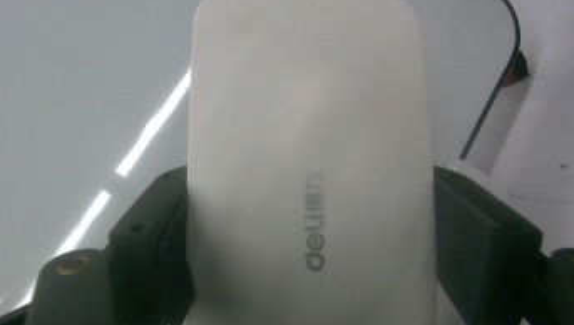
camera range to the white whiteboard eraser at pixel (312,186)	9cm
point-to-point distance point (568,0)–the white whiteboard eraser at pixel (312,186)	26cm
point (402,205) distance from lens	9cm
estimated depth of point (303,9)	10cm
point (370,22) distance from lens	10cm
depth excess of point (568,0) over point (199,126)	15cm
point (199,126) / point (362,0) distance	5cm
